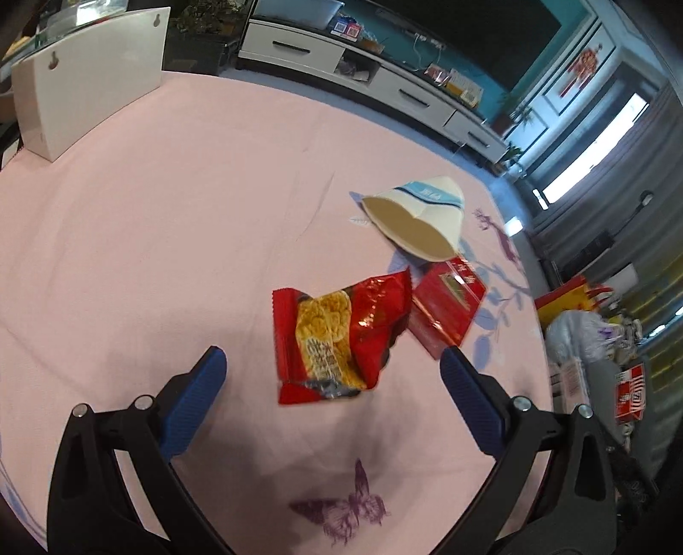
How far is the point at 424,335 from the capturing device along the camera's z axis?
16.7 centimetres

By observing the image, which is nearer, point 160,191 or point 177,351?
point 177,351

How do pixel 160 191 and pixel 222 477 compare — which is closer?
pixel 222 477

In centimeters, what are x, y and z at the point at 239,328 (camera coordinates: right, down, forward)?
(-5.0, 2.9, 13.4)

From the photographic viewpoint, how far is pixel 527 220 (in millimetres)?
1764

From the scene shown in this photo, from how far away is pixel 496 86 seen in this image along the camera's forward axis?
4.312 ft

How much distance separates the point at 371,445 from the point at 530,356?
0.228 meters

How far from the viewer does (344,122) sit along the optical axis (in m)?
0.300

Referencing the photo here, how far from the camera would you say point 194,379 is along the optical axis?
0.262 ft

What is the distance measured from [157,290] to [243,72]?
1.684 metres

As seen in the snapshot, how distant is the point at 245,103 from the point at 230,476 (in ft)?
1.099

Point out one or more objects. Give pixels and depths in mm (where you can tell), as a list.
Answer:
- crushed paper cup (423,222): 184 mm
- white box (90,90)
- red cigarette pack (448,308): 174 mm
- red snack wrapper (342,337): 128 mm

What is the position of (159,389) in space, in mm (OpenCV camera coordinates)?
(-86, 57, 100)

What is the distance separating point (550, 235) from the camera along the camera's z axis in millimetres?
1568

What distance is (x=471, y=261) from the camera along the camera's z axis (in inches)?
10.08

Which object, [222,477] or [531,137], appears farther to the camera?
[531,137]

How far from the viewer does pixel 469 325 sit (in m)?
0.175

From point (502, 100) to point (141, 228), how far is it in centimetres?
236.9
